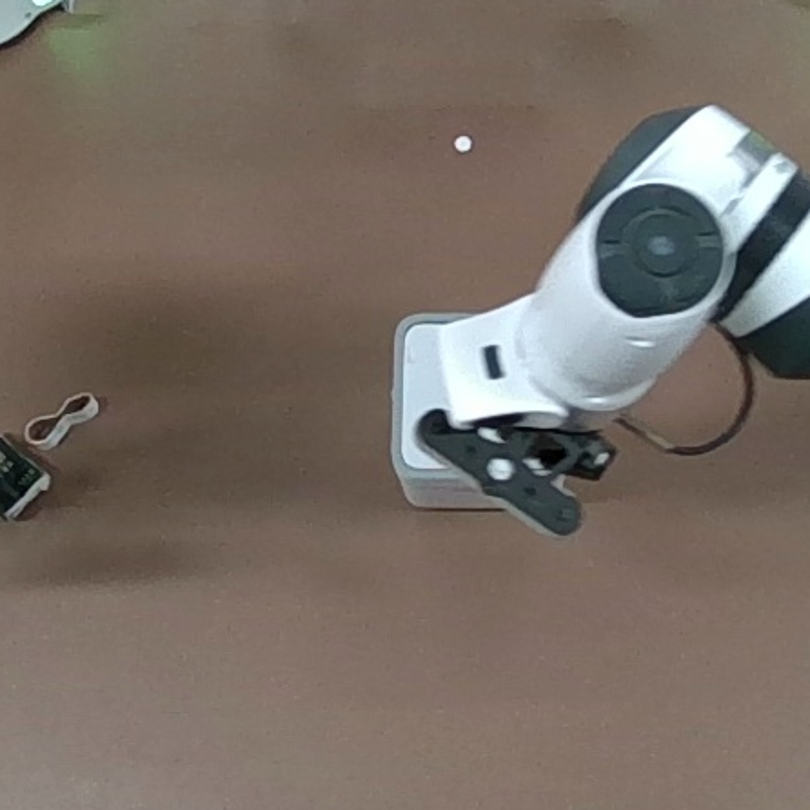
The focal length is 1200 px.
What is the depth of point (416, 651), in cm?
106.5
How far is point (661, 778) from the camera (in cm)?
102.2
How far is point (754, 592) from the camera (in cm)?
107.5
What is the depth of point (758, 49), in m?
1.281
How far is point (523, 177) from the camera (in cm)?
123.4
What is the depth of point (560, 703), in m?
1.048
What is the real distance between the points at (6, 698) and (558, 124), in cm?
77.3
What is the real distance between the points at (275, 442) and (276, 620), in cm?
17.1
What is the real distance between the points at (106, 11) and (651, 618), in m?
0.879
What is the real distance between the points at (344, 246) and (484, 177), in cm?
16.3
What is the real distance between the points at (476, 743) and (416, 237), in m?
0.502
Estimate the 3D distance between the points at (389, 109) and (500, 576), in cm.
50.9
